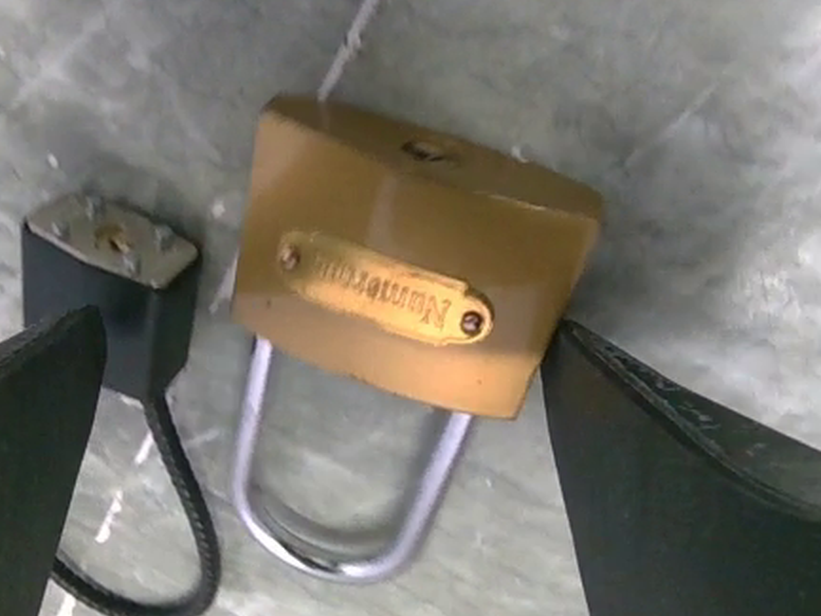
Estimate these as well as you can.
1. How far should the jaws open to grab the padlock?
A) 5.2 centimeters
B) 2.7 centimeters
A
